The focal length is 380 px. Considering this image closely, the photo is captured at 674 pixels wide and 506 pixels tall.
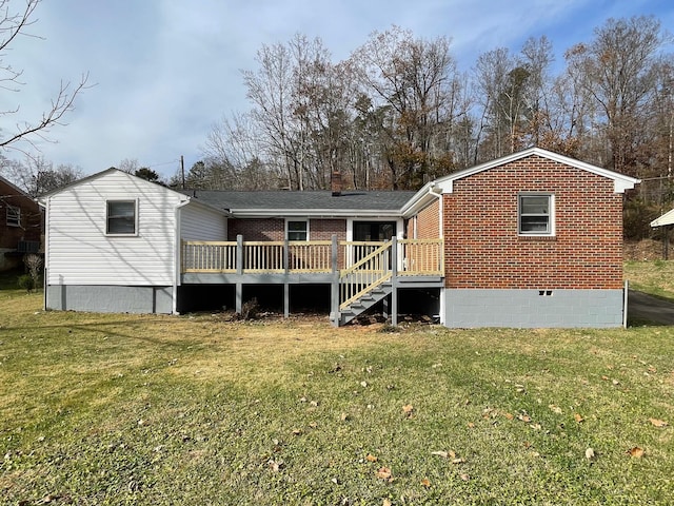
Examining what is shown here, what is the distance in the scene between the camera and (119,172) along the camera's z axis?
36.2 feet

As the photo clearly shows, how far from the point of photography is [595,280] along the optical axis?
9195mm

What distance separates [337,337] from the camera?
819 centimetres

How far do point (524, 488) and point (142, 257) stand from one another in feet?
35.7

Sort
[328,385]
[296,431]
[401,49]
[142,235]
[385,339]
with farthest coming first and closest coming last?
[401,49]
[142,235]
[385,339]
[328,385]
[296,431]

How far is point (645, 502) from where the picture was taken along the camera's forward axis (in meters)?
2.81

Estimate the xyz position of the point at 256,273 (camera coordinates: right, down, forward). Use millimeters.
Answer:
(-2263, 577, 10648)

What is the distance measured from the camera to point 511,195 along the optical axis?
363 inches

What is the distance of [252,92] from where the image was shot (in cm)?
2839

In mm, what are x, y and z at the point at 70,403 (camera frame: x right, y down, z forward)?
(-3205, 1802, 4551)

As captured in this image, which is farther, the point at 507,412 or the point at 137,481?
the point at 507,412

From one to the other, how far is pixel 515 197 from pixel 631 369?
4.54m

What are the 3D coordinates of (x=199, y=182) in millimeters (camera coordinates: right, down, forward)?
(-12259, -6247, 33812)

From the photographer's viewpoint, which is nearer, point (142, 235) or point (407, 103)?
point (142, 235)

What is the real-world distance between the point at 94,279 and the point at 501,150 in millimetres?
27518

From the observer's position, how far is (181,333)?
28.1 ft

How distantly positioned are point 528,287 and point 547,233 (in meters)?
1.40

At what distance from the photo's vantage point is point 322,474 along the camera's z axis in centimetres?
314

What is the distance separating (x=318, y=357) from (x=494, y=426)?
3202mm

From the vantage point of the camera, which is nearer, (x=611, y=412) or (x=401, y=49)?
(x=611, y=412)

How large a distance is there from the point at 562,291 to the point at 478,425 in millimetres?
6552

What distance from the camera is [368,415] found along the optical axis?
427 cm

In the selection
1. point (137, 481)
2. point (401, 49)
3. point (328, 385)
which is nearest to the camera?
point (137, 481)
